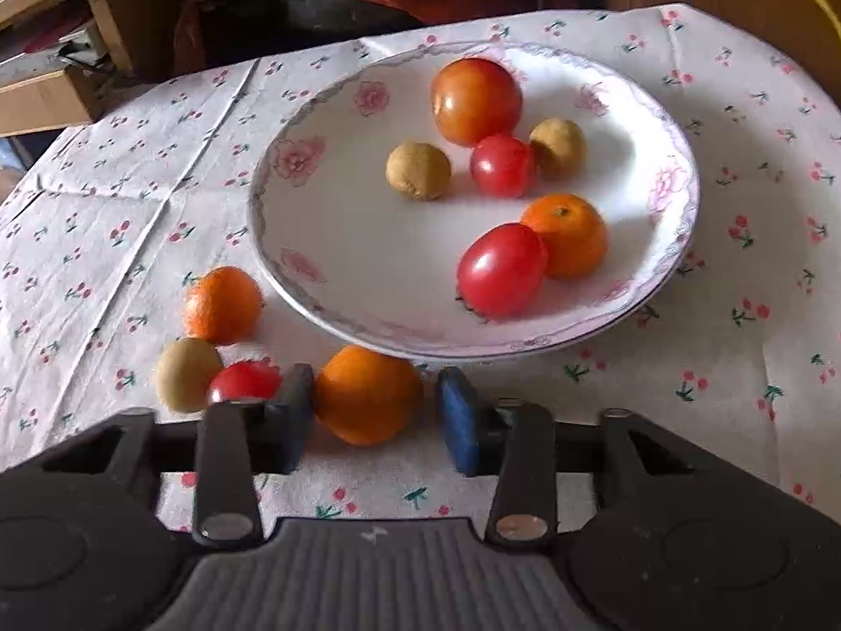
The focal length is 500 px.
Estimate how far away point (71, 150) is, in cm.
34.6
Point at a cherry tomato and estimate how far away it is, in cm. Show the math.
Position in the image: (498, 275)
Endpoints: (467, 306), (538, 235)
Size in pixels = √((538 − 467)² + (306 − 235)²) = 100 px
Real size ≈ 3.3 cm
Distance from the camera = focal length × real size / size in pixels = 500 × 3.3 / 100 = 16.5 cm
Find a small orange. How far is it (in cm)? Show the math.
Position in the image: (573, 229)
Endpoints: (549, 194), (588, 274)
Size in pixels = √((588 − 549)² + (274 − 194)²) = 89 px
Real size ≈ 3.1 cm
Distance from the camera = focal length × real size / size in pixels = 500 × 3.1 / 89 = 17.4 cm
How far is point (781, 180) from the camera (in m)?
0.184
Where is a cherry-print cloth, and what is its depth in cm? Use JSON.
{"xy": [771, 351], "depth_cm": 14.2}
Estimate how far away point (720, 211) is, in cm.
18.5
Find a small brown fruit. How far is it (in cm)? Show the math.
Position in the image: (420, 172)
Endpoints: (387, 163), (450, 178)
Size in pixels = √((450 − 387)² + (178 − 163)²) = 65 px
Real size ≈ 2.7 cm
Distance from the camera = focal length × real size / size in pixels = 500 × 2.7 / 65 = 20.8 cm
